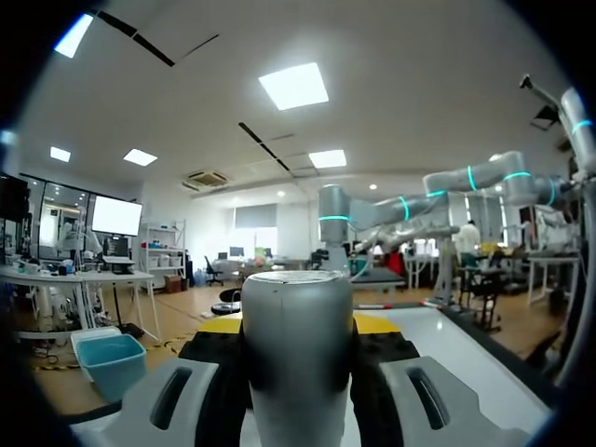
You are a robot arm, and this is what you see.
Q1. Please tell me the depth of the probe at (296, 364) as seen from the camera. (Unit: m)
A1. Its depth is about 0.07 m.

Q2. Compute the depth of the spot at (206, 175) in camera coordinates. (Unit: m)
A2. Around 3.81 m.

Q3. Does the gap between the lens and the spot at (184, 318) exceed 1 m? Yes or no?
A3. Yes.

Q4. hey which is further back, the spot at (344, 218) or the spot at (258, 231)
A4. It's the spot at (258, 231).

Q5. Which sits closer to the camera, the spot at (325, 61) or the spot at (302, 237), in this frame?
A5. The nearer one is the spot at (325, 61).

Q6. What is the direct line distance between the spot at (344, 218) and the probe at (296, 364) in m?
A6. 0.58 m

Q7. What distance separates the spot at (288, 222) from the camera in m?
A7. Looks like 5.18 m.

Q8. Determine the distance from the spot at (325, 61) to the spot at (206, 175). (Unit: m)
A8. approx 3.42 m

